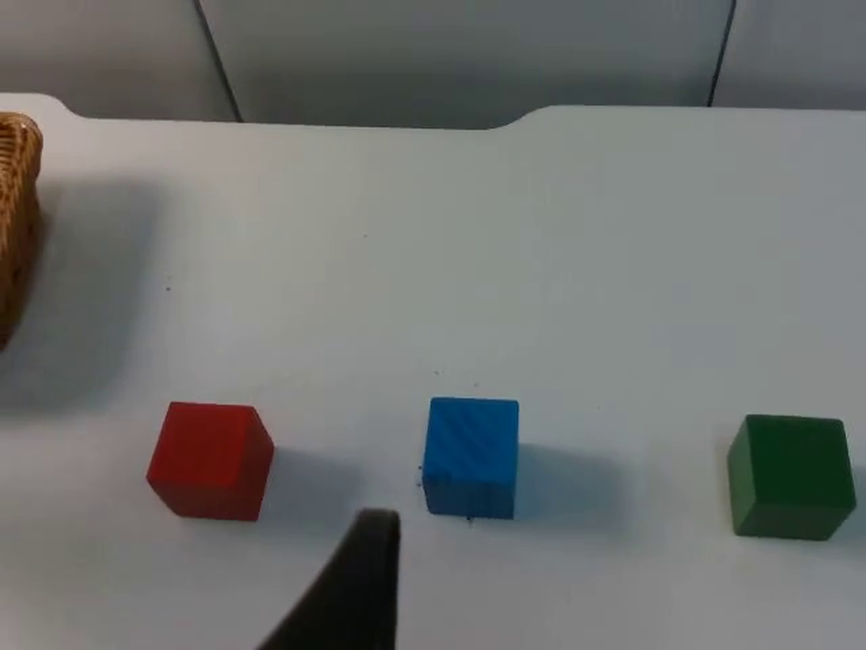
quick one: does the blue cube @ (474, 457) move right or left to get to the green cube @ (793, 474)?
Right.
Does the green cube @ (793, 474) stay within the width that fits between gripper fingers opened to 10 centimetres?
Yes.
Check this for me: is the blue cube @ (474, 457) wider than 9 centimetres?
No.
